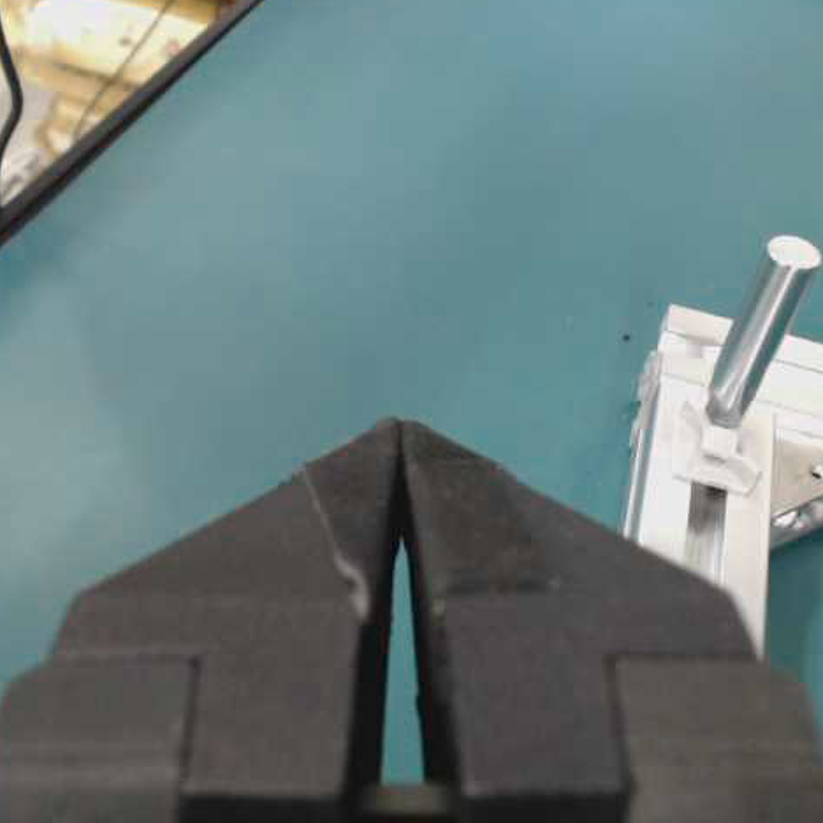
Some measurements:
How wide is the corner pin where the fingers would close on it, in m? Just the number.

0.011

